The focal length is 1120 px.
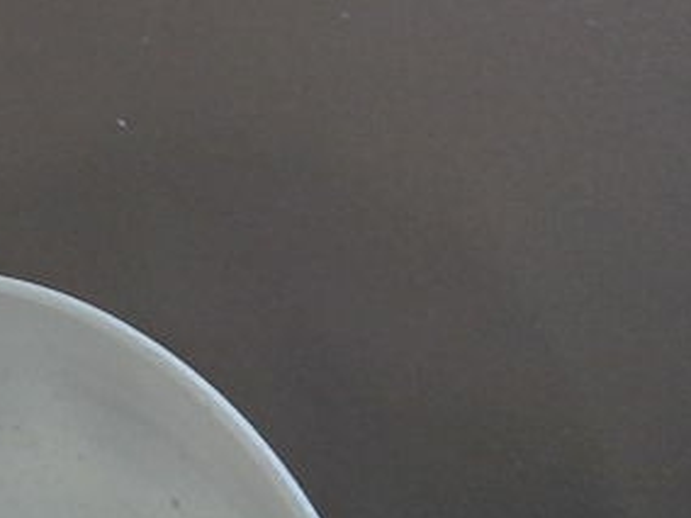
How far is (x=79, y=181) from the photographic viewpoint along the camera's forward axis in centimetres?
24.6

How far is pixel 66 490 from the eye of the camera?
0.741 ft

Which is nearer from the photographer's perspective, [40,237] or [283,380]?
[283,380]

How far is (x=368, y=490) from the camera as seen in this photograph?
0.704 feet

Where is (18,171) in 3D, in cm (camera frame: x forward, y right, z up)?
(25.1, -7.4, 2.0)

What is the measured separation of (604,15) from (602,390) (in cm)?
7.3

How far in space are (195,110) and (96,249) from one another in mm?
37

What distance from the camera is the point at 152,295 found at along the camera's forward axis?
9.29 inches

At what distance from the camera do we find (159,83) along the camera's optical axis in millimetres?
247

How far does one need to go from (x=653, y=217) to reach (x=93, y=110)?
0.399 ft

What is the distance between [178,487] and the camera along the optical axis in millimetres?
218

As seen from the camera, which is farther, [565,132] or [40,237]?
[40,237]

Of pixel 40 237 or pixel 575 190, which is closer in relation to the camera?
pixel 575 190

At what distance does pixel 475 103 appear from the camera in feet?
0.744

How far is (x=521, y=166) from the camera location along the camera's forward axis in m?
0.223

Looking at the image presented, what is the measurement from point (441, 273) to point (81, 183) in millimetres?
83

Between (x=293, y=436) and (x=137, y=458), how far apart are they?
1.24 inches

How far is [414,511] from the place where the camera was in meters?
0.212

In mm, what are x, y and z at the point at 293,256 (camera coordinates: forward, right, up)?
(230, -11, 0)

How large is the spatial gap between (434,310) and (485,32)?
57 mm

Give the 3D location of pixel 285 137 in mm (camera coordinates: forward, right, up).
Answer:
(236, -13, 25)
